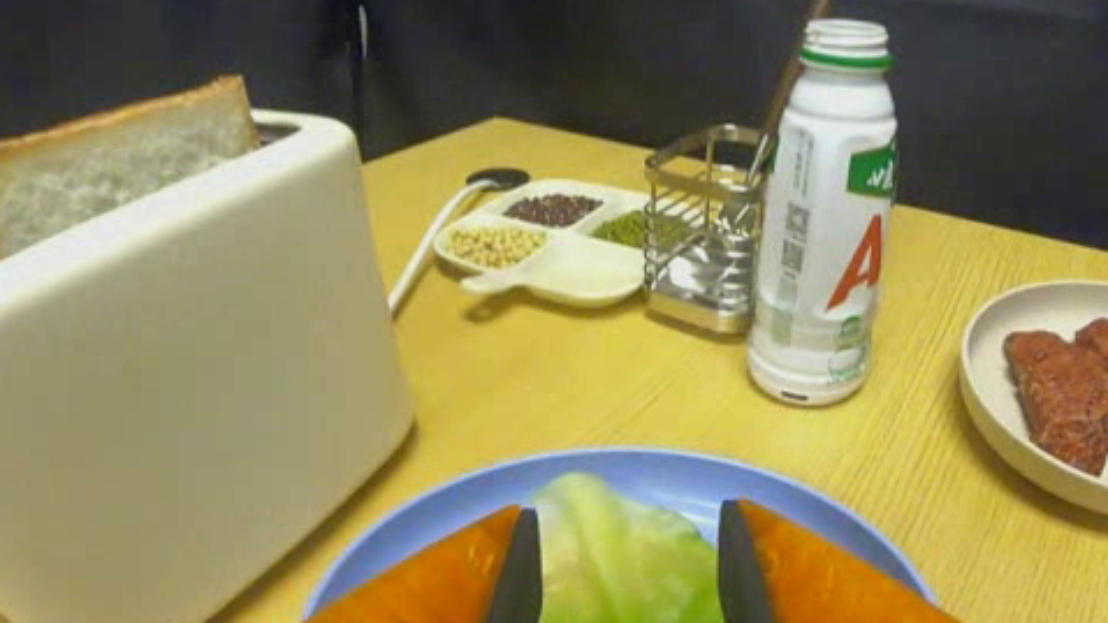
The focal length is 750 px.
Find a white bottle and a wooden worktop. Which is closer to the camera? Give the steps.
White bottle: at (824, 214), depth ≈ 31.8 cm
Wooden worktop: at (559, 399), depth ≈ 35.9 cm
Compare the depths: 31.8 < 35.9
Closer: white bottle
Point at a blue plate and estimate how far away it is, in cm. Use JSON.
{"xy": [420, 526], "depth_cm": 24.3}
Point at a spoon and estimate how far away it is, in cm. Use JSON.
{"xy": [446, 211], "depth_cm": 53.2}
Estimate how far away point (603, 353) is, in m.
0.406
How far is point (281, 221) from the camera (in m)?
0.220
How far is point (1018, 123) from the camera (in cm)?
58.9
